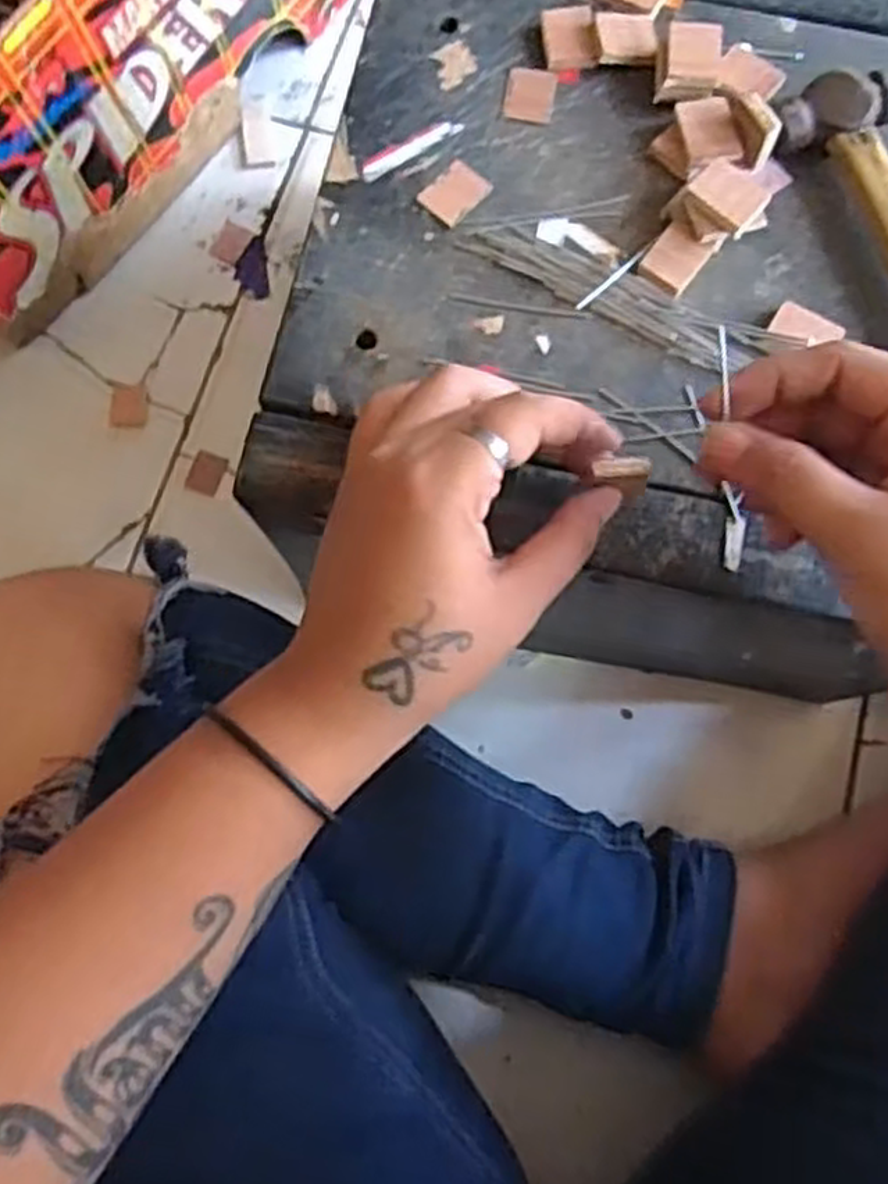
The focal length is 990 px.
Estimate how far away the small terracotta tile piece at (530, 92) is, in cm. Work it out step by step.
Edges: (534, 69), (525, 123)
True size ~ 2.2 cm
Apparent size = sqrt((534 - 525)**2 + (123 - 69)**2) = 55 px
Depth = focal length * true size / apparent size = 990 * 2.2 / 55 = 39.6 cm
